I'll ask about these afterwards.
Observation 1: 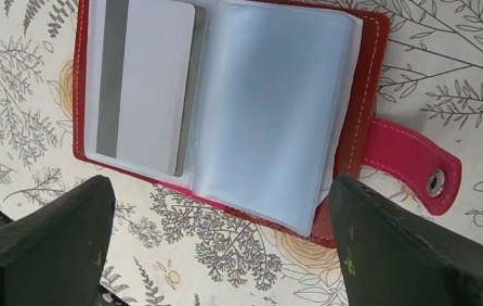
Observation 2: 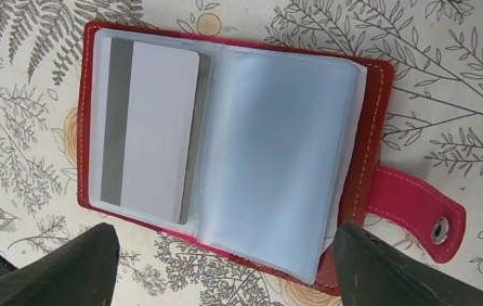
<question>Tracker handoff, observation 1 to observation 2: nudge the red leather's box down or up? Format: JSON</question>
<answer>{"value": "down"}</answer>
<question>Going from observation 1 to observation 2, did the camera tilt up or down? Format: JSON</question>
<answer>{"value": "up"}</answer>
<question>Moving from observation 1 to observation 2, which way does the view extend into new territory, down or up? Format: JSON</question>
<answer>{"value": "up"}</answer>
